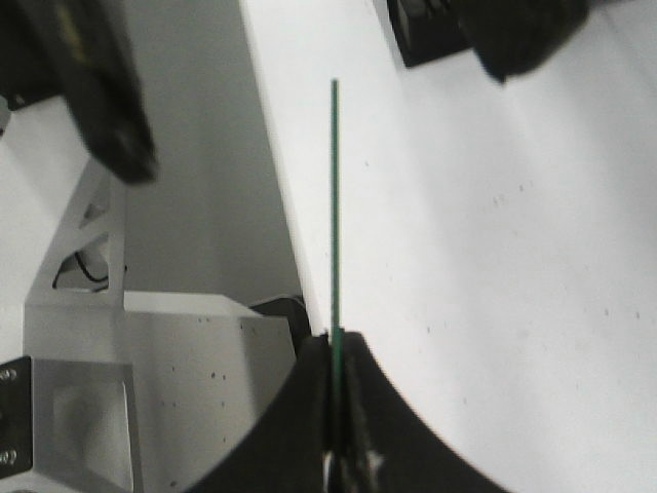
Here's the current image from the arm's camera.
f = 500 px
[request] The board @ (336, 205): more than 70 centimeters from the lens or not?
[reply] No
[request] The spot at pixel (45, 335): more than 69 centimeters from the lens or not?
[reply] No
[request] The spot at pixel (474, 70): more than 70 centimeters from the lens or not?
[reply] No
[request] The spot at pixel (386, 207): more than 43 centimeters from the lens or not?
[reply] No
[request] The spot at pixel (495, 266): more than 10 centimeters from the lens or not?
[reply] Yes
[request] The spot at pixel (456, 82): more than 26 centimeters from the lens or not?
[reply] Yes
